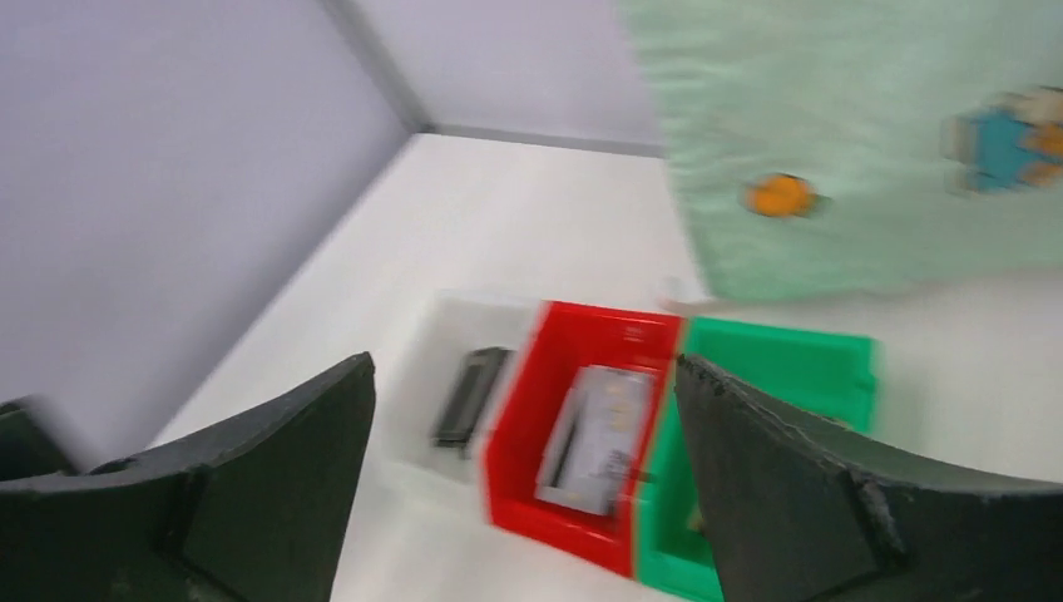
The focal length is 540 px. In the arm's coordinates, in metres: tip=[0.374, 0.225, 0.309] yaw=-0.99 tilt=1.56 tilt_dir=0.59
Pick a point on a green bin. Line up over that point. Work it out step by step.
Green bin: at (810, 366)
Going straight down, the gripper lands at: (685, 568)
Error right in the image ≈ 0.107 m
Error up in the image ≈ 0.115 m
Image right, in the arm's axes = (cos(yaw), sin(yaw)) = (cos(-0.99), sin(-0.99)) = (0.549, -0.836)
Image up, in the arm's axes = (-sin(yaw), cos(yaw)) = (0.836, 0.549)
Move = error right × image right + error up × image up = 0.107 × (0.549, -0.836) + 0.115 × (0.836, 0.549) = (0.155, -0.026) m
Goal = tip + move = (0.374, 0.225) + (0.155, -0.026) = (0.529, 0.199) m
Length of the move = √(0.155² + (-0.026)²) = 0.157 m
Lined up already (within 0.02 m)? 0.157 ≥ 0.02, so no
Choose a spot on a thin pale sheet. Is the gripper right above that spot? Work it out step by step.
Thin pale sheet: at (814, 88)
Going straight down, the gripper lands at: (685, 568)
Error right in the image ≈ 0.123 m
Error up in the image ≈ 0.158 m
Image right, in the arm's axes = (cos(yaw), sin(yaw)) = (cos(-0.99), sin(-0.99)) = (0.549, -0.836)
Image up, in the arm's axes = (-sin(yaw), cos(yaw)) = (0.836, 0.549)
Move = error right × image right + error up × image up = 0.123 × (0.549, -0.836) + 0.158 × (0.836, 0.549) = (0.200, -0.016) m
Goal = tip + move = (0.374, 0.225) + (0.200, -0.016) = (0.574, 0.209) m
Length of the move = √(0.200² + (-0.016)²) = 0.201 m
Lined up (within 0.02 m)? 0.201 ≥ 0.02, so no
